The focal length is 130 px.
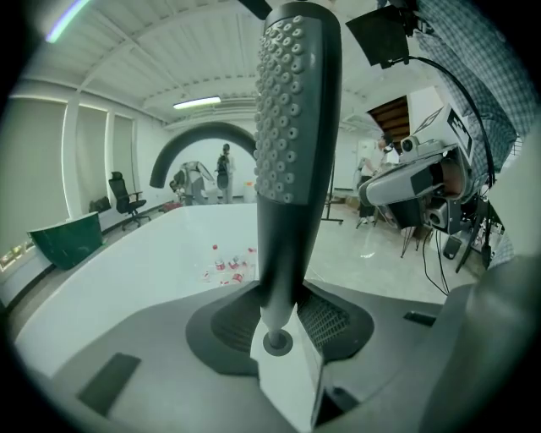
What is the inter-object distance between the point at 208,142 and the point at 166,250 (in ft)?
13.616

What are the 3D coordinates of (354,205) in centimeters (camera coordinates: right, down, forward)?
(226.5, -27.4, 326.8)

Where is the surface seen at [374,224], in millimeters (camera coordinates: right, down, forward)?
(1977, 179, 2162)

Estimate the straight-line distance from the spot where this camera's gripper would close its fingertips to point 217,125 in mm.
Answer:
189

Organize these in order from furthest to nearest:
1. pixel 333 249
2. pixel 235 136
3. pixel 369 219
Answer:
pixel 369 219 → pixel 333 249 → pixel 235 136

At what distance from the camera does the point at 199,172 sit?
6.889 ft

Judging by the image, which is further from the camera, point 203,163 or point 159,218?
point 203,163

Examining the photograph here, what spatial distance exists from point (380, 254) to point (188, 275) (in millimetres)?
1966

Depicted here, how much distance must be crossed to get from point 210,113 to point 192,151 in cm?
136.6

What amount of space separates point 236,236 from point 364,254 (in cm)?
143.2

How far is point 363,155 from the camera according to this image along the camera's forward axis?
417.2 centimetres

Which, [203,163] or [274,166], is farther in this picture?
[203,163]

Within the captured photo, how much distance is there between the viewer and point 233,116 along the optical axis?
3061mm

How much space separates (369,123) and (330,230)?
408.0 centimetres

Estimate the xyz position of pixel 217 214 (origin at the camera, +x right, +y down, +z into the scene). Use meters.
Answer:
(-0.441, -0.009, 0.938)

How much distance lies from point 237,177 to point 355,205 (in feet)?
12.308

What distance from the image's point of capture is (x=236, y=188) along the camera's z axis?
13.893ft

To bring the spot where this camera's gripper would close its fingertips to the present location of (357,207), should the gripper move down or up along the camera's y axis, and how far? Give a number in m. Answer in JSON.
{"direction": "up", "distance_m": 0.272}

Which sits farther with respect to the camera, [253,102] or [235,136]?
[253,102]

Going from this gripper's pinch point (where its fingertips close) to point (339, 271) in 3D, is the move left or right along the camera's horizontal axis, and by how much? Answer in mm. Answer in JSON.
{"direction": "right", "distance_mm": 605}

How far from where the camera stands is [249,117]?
10.604ft

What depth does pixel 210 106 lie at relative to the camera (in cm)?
278.9

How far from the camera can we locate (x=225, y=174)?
289.0cm

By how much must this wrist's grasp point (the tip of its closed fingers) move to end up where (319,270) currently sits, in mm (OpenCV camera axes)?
(411, 464, 1005)

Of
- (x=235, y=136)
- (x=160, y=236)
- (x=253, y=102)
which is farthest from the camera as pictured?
(x=253, y=102)

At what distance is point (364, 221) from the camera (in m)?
2.225

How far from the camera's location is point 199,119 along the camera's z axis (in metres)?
2.936
